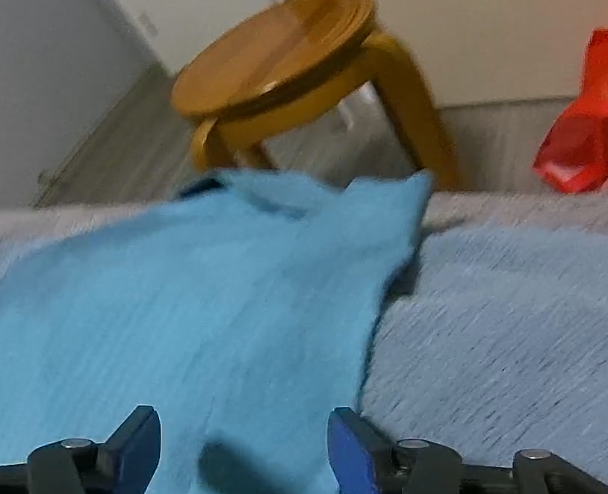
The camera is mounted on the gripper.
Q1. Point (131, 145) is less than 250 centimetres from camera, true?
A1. yes

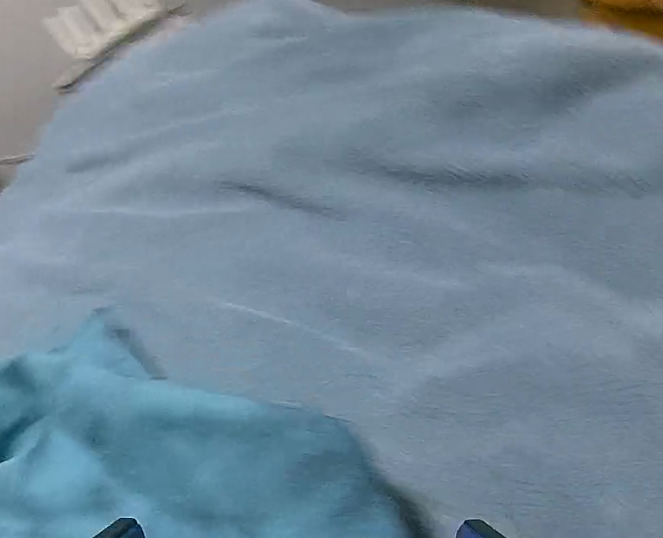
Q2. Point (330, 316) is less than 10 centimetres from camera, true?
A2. no

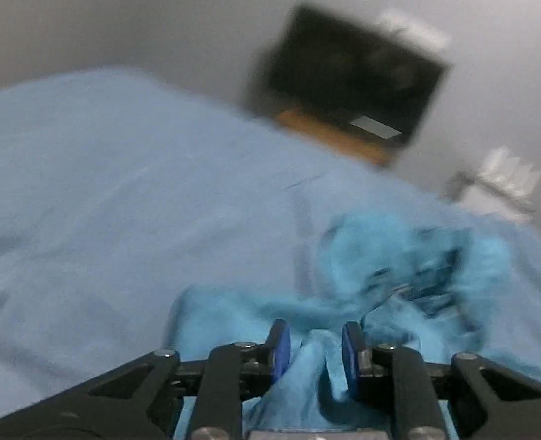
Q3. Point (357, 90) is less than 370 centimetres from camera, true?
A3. yes

